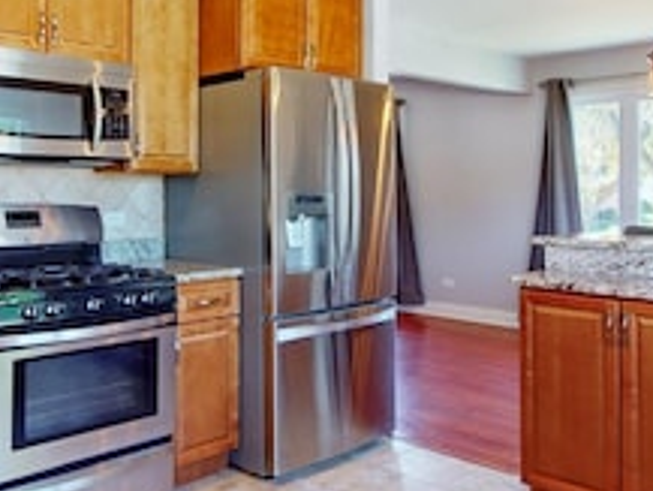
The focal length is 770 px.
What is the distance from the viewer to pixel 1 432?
2597 millimetres

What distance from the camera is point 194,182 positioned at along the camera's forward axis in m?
3.70

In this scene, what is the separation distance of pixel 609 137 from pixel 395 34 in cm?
231

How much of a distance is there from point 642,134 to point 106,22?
4.93 meters

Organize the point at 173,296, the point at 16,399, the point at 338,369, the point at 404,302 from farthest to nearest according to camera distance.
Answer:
1. the point at 404,302
2. the point at 338,369
3. the point at 173,296
4. the point at 16,399

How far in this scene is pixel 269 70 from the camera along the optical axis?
10.9 feet

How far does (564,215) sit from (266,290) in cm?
421

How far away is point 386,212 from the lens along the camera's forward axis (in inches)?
152

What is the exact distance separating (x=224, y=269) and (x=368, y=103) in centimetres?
108

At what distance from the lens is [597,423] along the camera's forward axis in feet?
9.55

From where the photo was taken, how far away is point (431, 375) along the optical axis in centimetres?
549

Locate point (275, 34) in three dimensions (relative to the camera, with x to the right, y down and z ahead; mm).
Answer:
(-250, -1016, 3595)

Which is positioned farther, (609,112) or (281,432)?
(609,112)

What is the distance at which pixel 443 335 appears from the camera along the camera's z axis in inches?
270

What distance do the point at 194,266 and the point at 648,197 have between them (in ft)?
14.9

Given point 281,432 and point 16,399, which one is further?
point 281,432

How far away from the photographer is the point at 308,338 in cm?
354

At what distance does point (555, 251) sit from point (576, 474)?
2.79ft

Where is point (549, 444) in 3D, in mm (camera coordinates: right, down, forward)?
(837, 740, 3054)

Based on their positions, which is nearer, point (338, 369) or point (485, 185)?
point (338, 369)

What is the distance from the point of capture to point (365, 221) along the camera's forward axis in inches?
148

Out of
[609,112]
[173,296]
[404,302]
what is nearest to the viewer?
[173,296]

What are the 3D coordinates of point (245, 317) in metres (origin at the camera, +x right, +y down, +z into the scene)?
(-0.37, 0.31, 3.46)
